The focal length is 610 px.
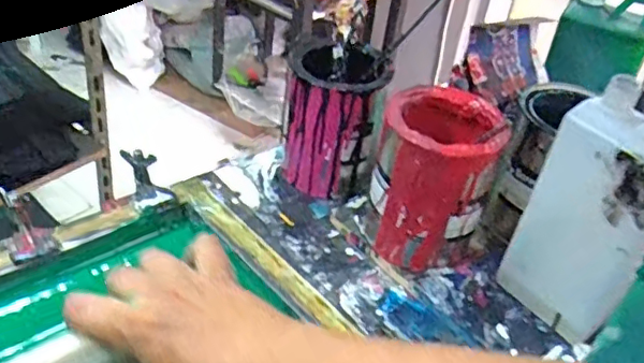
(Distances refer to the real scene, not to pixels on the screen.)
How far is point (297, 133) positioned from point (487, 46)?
0.216m

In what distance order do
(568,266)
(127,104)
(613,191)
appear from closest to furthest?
(613,191) < (568,266) < (127,104)

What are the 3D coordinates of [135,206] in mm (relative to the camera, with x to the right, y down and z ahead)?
(-176, 24, 578)

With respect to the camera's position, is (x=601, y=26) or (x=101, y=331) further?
(x=601, y=26)

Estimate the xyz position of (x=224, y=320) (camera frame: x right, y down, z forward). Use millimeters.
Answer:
(-55, 78, 344)

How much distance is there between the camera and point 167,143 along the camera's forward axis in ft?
7.687

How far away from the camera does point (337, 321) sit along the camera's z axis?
48.1 cm

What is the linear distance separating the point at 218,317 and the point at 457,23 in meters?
1.951

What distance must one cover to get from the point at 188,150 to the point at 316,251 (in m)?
1.772

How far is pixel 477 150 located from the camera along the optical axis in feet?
1.664

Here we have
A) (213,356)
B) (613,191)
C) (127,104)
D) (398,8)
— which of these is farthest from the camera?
(127,104)

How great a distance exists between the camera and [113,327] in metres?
0.346

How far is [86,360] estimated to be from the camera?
356 mm

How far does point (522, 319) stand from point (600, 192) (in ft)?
0.490

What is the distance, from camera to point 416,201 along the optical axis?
1.779ft

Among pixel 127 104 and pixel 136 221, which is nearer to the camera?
pixel 136 221

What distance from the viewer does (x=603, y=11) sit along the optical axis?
2.053 feet

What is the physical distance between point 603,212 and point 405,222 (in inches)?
6.57

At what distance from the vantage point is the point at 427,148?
0.510 meters

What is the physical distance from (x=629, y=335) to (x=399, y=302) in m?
0.208

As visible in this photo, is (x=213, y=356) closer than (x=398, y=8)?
Yes

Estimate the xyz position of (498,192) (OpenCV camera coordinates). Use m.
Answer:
(0.179, 0.011, 0.622)

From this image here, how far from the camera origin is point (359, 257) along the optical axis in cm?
61.6
